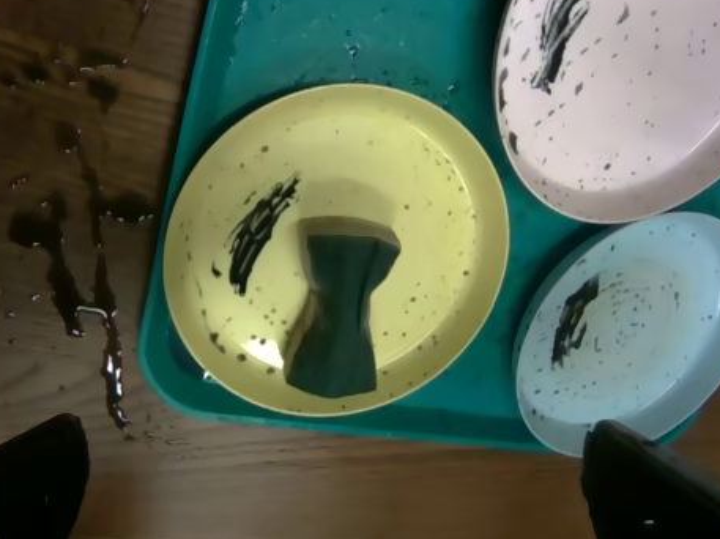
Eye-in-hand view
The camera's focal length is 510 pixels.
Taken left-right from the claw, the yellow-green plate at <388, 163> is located 3 centimetres to the right.
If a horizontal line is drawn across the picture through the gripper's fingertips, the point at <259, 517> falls below it.
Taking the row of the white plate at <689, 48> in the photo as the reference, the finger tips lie below it.
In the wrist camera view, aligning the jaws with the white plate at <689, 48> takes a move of 20 centimetres to the right and 5 centimetres up.
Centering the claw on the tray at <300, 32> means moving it 2 centimetres to the left and 6 centimetres up.
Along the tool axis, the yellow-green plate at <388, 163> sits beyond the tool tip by 20 centimetres.
